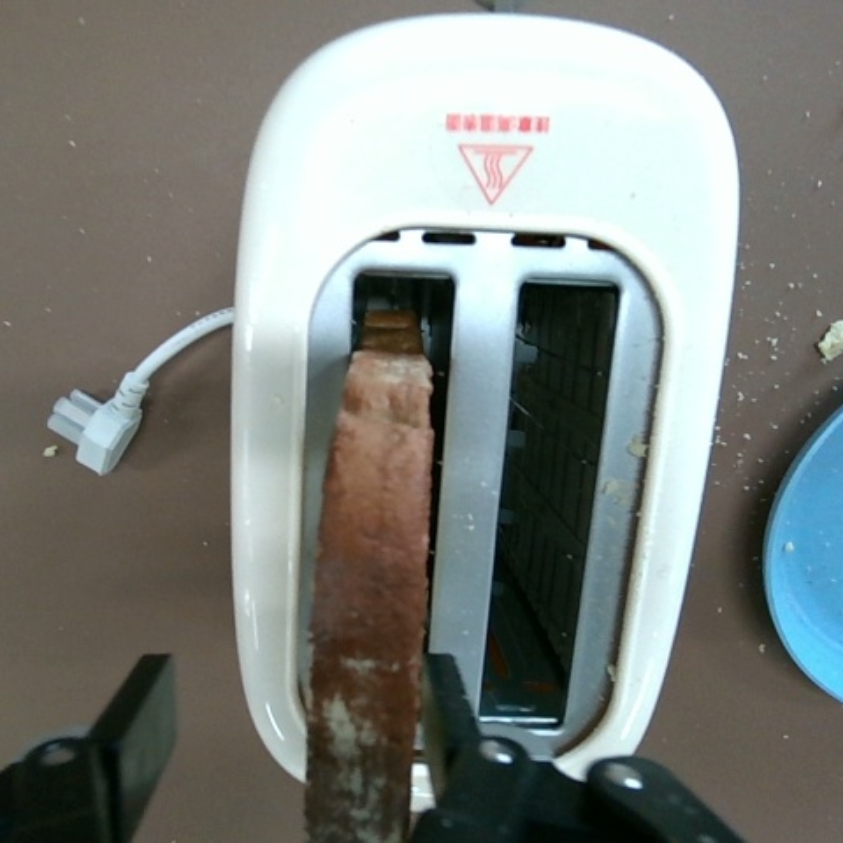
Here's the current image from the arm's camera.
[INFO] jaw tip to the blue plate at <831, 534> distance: 12.5 inches.
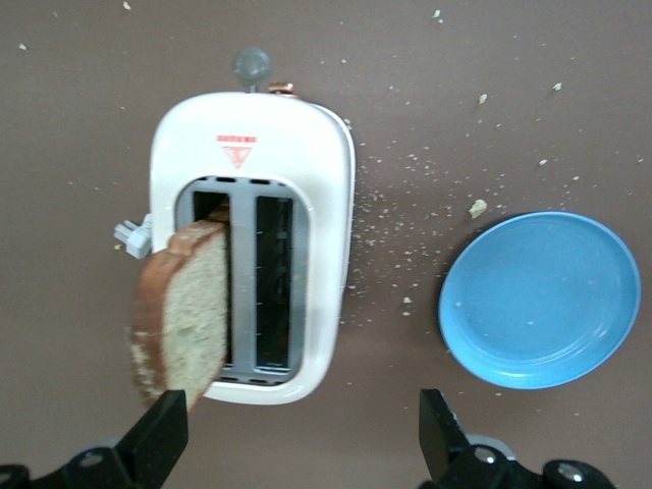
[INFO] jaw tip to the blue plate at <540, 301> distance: 13.8 inches.
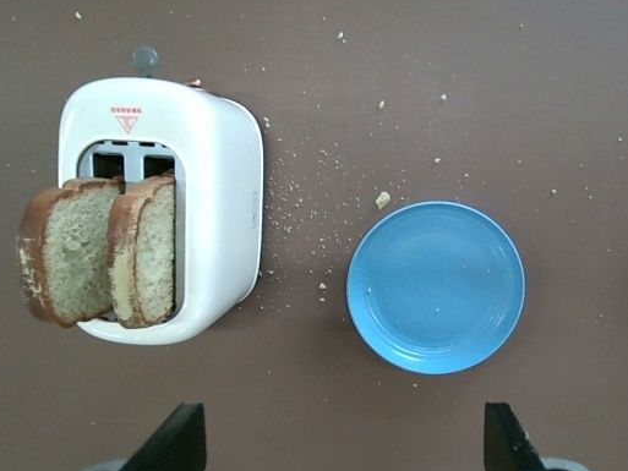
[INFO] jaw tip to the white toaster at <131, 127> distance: 12.1 inches.
